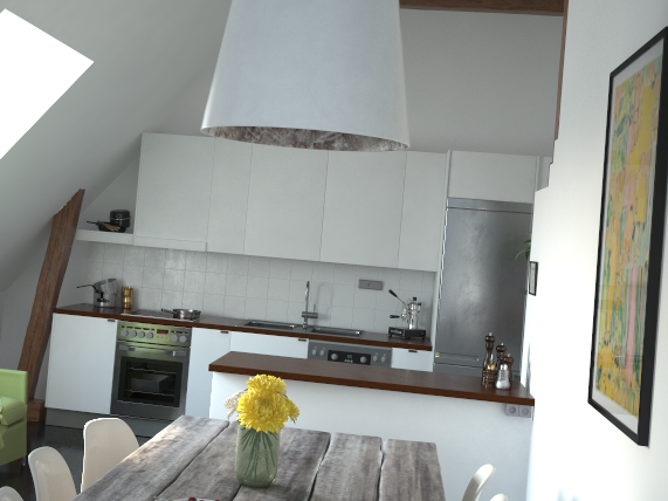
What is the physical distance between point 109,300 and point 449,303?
2784 millimetres

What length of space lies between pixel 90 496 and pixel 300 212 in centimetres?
509

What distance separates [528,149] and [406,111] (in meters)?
5.23

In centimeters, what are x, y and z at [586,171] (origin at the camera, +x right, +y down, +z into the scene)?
(103, -33, 437)

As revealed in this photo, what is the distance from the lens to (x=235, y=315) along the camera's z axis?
8593 mm

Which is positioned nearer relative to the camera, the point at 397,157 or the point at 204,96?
the point at 397,157

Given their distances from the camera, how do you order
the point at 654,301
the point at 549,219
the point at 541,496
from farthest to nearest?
the point at 549,219
the point at 541,496
the point at 654,301

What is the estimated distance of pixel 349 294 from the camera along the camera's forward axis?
853cm

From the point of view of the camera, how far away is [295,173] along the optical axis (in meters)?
8.10

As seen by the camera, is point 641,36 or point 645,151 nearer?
point 645,151

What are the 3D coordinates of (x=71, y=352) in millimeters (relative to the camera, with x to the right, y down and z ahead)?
(-2028, 796, 7925)

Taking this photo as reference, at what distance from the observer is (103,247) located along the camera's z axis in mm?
8666

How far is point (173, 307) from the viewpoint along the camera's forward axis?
28.3 feet

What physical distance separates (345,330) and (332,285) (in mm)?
385

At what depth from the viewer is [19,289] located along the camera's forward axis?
8719 millimetres

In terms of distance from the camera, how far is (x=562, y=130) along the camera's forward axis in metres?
5.16

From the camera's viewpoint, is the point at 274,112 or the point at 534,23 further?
the point at 534,23

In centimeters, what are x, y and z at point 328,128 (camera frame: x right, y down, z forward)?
(-2, -37, 312)

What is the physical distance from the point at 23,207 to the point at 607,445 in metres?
4.98

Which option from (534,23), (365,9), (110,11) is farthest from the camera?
(534,23)

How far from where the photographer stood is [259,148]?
8119mm

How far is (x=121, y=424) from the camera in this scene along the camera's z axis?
14.3ft

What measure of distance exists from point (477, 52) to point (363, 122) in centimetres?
553
